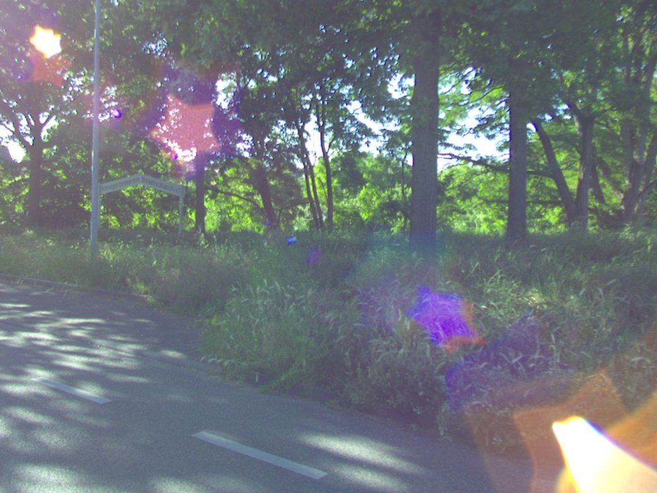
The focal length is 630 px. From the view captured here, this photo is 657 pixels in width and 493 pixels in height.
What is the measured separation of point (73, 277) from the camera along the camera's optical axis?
10.6 m

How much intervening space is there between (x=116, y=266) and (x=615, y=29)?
8479 millimetres

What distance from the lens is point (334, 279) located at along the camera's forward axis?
6.88 metres

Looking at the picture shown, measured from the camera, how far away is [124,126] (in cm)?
1777

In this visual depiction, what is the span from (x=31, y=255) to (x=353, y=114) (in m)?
14.6

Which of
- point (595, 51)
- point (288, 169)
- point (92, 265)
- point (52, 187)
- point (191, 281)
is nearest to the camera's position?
point (595, 51)

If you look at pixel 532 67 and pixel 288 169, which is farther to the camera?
pixel 288 169

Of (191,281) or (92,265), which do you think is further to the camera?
(92,265)

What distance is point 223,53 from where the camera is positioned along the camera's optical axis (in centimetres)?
558

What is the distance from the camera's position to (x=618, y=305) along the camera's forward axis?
6.47m

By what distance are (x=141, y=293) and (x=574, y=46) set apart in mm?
6631

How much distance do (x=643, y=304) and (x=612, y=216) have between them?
21.2 meters

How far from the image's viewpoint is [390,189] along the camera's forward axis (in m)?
25.2

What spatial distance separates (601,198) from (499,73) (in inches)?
742

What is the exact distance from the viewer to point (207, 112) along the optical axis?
1607cm

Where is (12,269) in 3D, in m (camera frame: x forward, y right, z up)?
(11.82, -6.29, -0.47)

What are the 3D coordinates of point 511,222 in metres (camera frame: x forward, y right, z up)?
(14.96, 4.04, 0.55)

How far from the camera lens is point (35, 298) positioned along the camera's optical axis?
9872mm

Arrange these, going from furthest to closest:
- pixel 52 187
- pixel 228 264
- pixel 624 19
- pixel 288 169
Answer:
pixel 52 187 → pixel 288 169 → pixel 228 264 → pixel 624 19

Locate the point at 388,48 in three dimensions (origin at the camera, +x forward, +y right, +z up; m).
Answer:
(6.40, 0.60, 1.95)

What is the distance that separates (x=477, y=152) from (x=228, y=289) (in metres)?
21.3

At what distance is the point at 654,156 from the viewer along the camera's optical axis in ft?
93.6

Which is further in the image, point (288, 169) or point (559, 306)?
point (288, 169)
